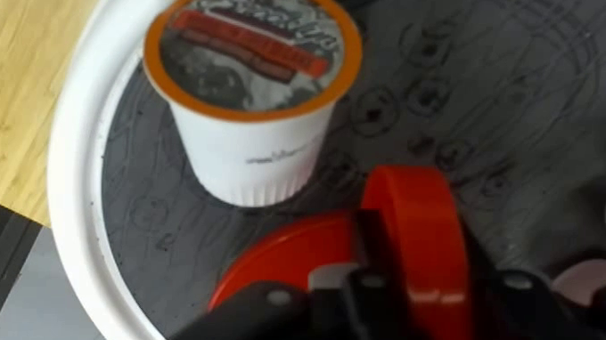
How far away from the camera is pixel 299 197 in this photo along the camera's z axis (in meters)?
0.213

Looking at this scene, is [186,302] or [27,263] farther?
[27,263]

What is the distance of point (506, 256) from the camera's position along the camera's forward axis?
22.3 cm

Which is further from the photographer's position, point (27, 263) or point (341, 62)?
point (27, 263)

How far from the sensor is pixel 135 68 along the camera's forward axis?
17.8cm

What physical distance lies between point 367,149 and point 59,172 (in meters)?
0.096

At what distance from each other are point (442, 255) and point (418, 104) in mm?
58

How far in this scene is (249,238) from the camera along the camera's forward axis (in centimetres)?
22.8

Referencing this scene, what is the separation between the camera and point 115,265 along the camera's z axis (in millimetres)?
241

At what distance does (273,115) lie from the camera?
0.134 m

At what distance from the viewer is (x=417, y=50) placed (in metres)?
0.173

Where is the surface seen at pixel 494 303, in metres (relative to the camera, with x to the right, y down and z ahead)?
(0.037, 0.026, 0.126)

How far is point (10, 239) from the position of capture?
1.029 m

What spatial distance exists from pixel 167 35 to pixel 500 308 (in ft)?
0.300

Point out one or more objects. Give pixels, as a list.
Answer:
- kettle (285, 253)

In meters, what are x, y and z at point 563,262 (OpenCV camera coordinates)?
(0.088, 0.031, 0.222)

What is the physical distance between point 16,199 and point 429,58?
391mm

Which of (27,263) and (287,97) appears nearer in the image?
(287,97)
